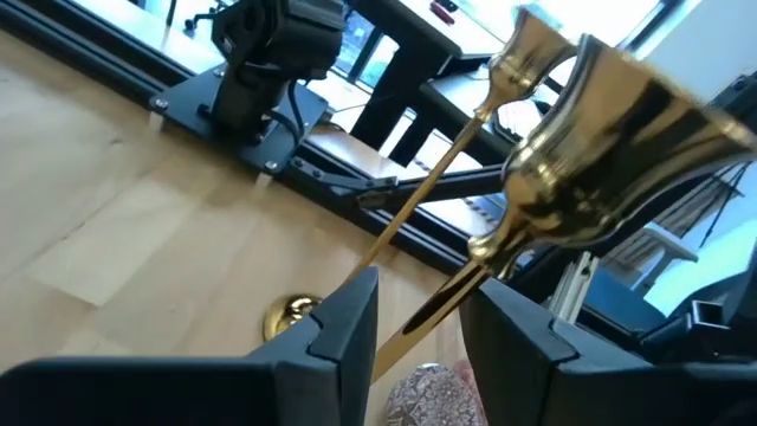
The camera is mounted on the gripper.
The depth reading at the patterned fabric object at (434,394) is 25.6 centimetres.
